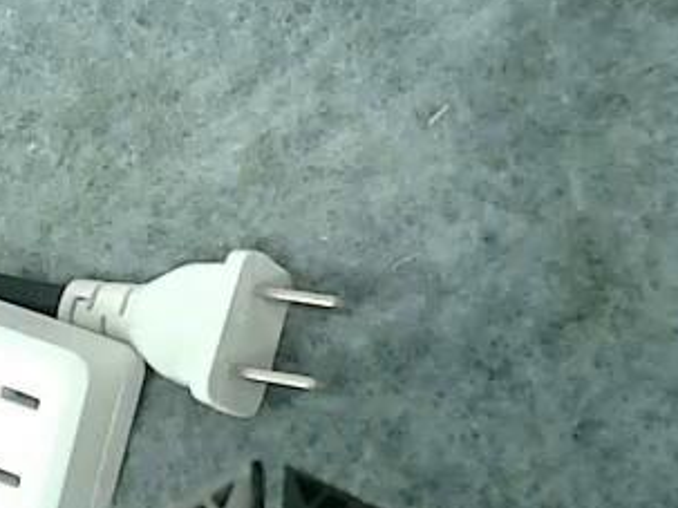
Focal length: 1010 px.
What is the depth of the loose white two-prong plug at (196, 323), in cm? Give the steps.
Real size ~ 2.2 cm
Edges: (165, 376), (240, 251)
Size in pixels = sqrt((240 - 165)**2 + (376 - 251)**2) = 146 px
Depth = focal length * real size / size in pixels = 1010 * 2.2 / 146 = 15.2 cm
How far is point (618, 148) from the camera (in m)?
0.150
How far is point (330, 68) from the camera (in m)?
0.167
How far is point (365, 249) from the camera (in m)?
0.159
